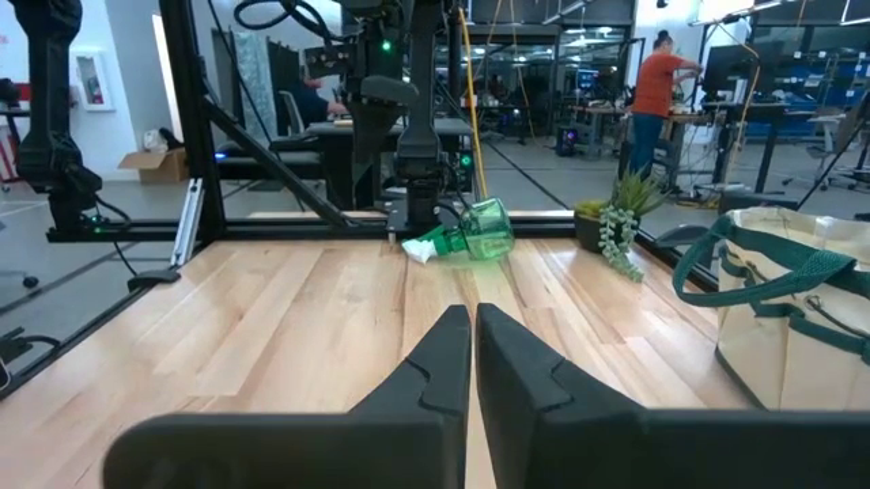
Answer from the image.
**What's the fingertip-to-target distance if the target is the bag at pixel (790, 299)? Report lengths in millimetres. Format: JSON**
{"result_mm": 296}

